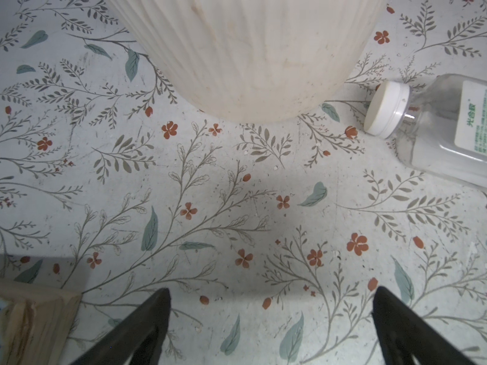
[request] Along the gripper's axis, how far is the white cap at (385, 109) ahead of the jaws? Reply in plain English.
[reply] The white cap at (385, 109) lies ahead of the gripper tips, along the gripper axis, by 96mm.
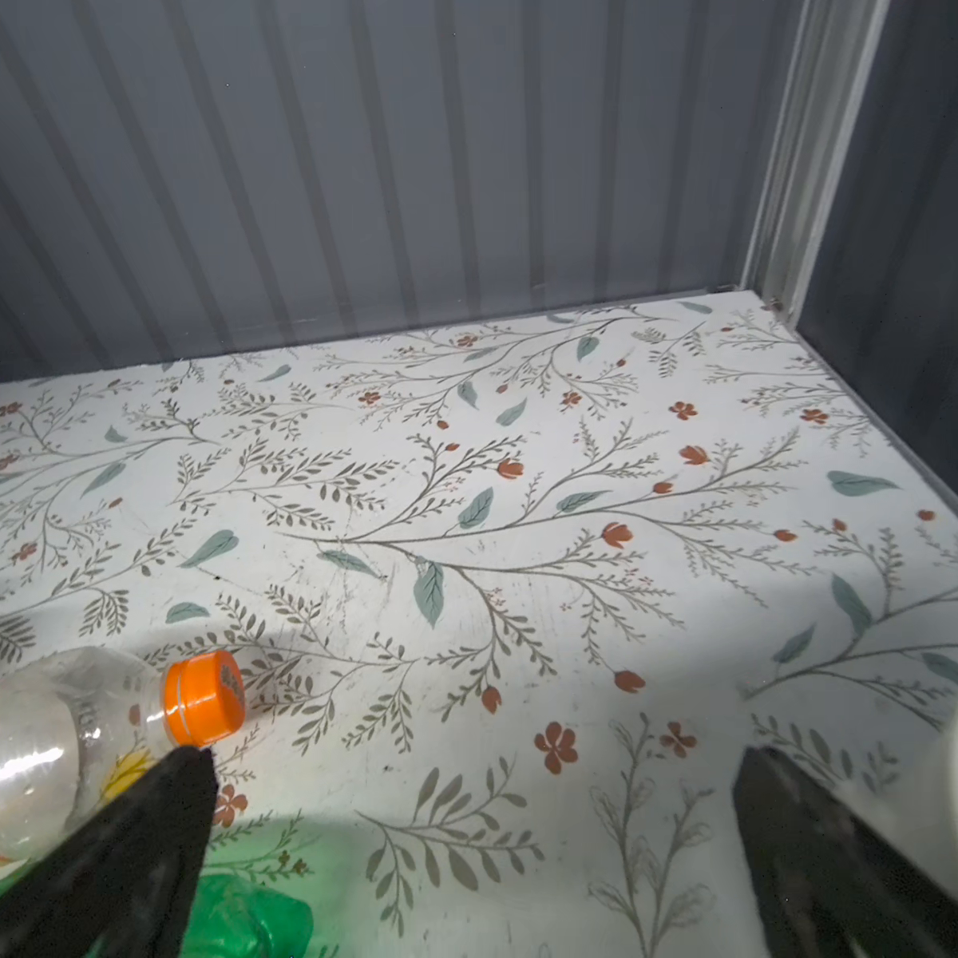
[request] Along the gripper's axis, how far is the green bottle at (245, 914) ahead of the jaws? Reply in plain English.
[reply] The green bottle at (245, 914) lies ahead of the gripper tips, along the gripper axis, by 25mm.
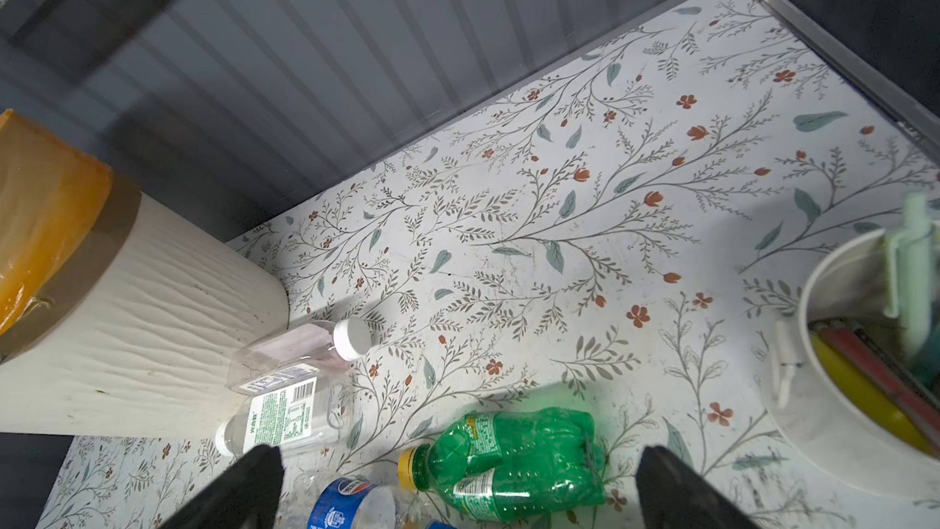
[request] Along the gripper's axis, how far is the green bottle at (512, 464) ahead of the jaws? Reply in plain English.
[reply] The green bottle at (512, 464) lies ahead of the gripper tips, along the gripper axis, by 102mm.
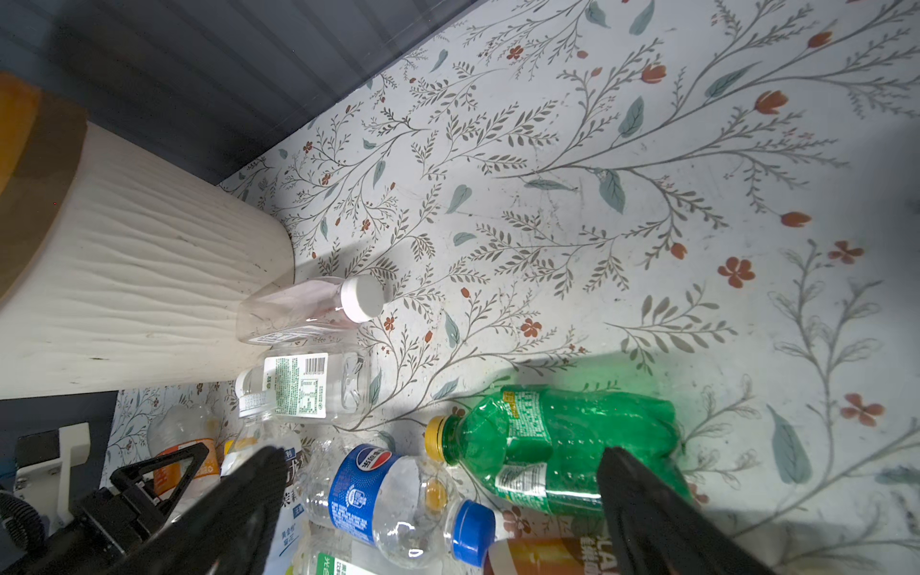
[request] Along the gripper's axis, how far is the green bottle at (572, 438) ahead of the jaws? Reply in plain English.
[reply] The green bottle at (572, 438) lies ahead of the gripper tips, along the gripper axis, by 64mm.
